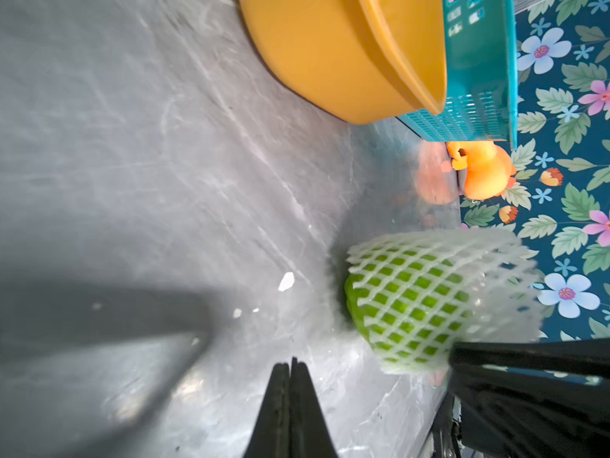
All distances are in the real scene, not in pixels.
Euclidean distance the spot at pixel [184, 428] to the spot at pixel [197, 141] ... 10.6 cm
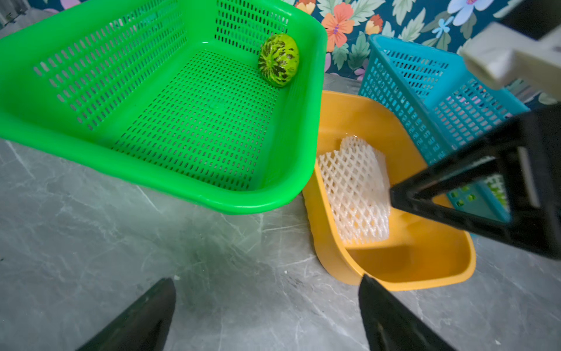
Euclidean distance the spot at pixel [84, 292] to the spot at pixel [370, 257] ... 28.5 cm
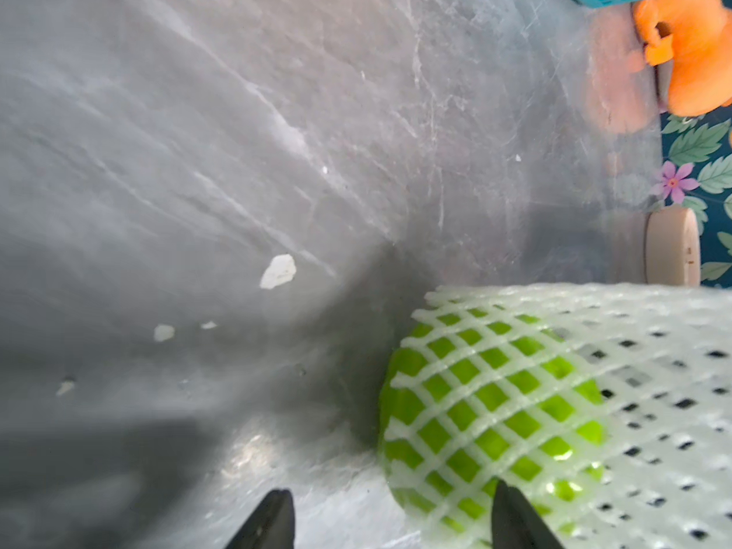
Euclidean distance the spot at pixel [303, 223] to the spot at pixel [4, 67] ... 7.4 cm
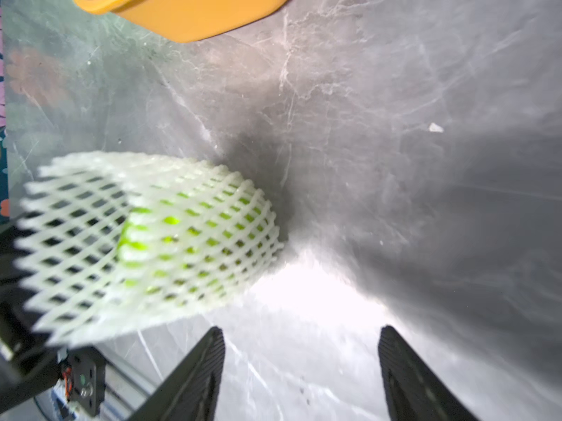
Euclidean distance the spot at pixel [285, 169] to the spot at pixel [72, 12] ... 34.8 cm
